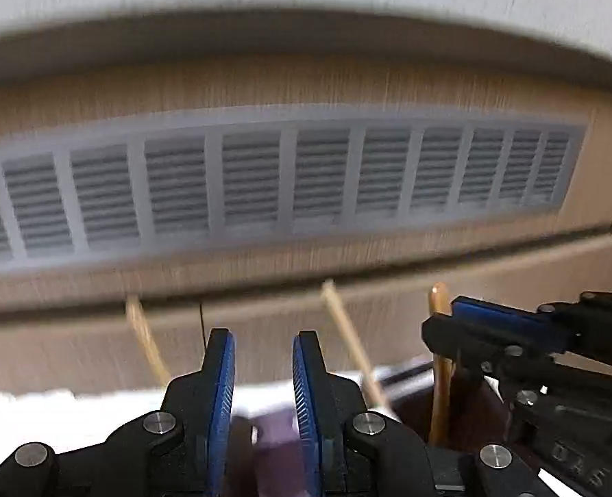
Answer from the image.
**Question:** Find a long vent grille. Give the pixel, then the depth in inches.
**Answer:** (191, 192), 8.1 inches

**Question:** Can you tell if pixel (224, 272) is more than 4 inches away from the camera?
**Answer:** yes

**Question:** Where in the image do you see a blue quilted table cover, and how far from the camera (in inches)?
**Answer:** I don't see the blue quilted table cover anywhere in the frame.

